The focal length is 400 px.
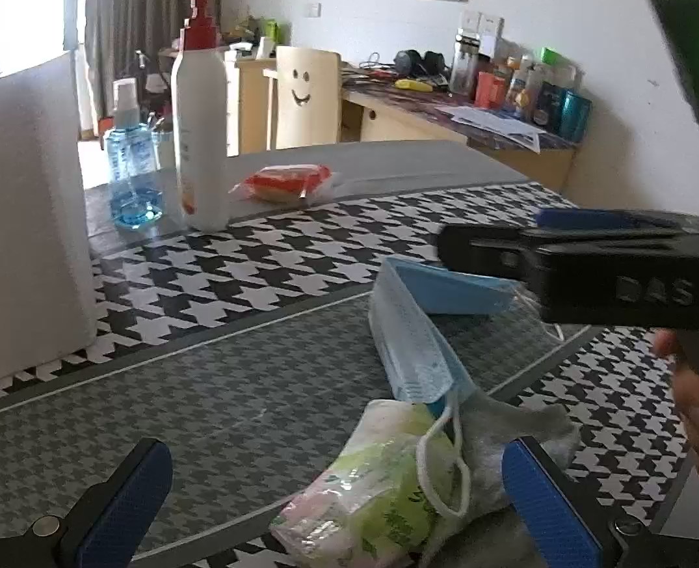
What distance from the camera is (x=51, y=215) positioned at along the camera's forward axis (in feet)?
0.49

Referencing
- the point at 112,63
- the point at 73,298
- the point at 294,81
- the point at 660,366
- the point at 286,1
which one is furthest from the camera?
the point at 112,63

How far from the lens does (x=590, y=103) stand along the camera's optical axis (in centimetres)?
95.0

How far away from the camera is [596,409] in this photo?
0.695ft

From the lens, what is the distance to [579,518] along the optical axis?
0.06 m

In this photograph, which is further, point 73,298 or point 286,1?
point 286,1

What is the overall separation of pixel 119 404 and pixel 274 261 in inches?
6.03

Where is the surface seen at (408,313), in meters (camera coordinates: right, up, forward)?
(0.029, -0.014, 0.195)

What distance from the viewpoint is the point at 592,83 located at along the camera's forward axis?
3.066ft

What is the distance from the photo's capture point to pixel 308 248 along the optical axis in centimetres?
31.3

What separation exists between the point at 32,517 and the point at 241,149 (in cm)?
186.6

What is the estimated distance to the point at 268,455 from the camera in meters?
0.17

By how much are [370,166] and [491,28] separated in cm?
110.2

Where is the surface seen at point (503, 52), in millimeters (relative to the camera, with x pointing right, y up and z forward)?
(517, 790, 1118)

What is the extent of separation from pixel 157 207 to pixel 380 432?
0.28 metres

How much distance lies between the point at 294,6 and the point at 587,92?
1838 mm

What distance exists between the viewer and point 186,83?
24.7 cm

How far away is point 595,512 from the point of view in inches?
2.51

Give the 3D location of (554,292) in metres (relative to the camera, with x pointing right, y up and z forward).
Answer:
(0.050, -0.001, 0.089)

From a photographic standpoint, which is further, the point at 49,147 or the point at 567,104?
the point at 567,104

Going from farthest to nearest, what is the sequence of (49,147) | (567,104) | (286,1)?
(286,1) > (567,104) > (49,147)

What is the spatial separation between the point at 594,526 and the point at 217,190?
30.8cm

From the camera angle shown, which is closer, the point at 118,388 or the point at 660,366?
the point at 118,388
